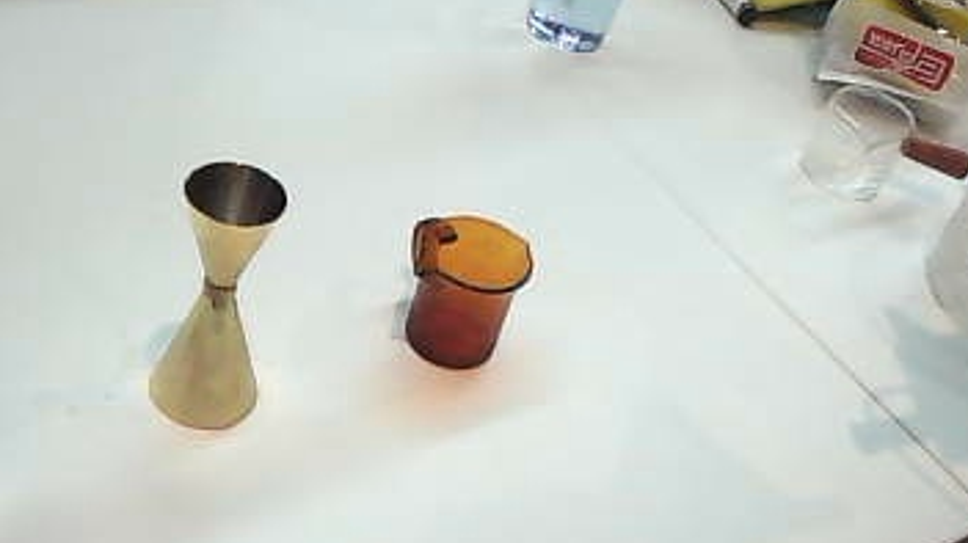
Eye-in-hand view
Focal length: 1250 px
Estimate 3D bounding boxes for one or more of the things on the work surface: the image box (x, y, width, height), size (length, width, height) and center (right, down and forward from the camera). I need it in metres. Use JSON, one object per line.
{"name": "gold metal jigger", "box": [149, 163, 138, 267], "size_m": [0.046, 0.041, 0.122], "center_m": [-0.123, 0.016, 0.568]}
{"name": "amber glass cup", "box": [405, 215, 127, 154], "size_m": [0.062, 0.057, 0.062], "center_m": [-0.015, 0.012, 0.662]}

